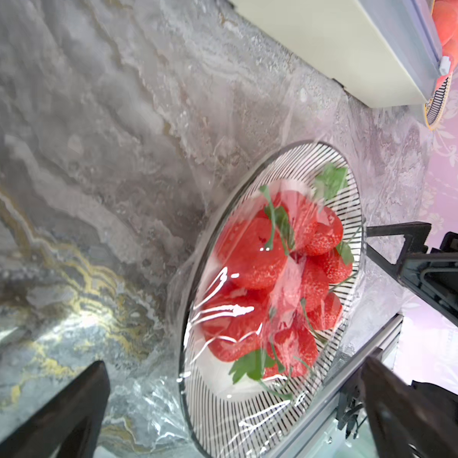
teleop check: sideways distance from claw to the plastic wrap seen at (265, 310) (millimeters)? A rough figure will do.
17mm to the right
Forward distance along the gripper's pointing direction, fingertips to the plastic wrap seen at (265, 310)?
[A] 152mm
[B] 48mm
[C] 27mm
[D] 85mm
B
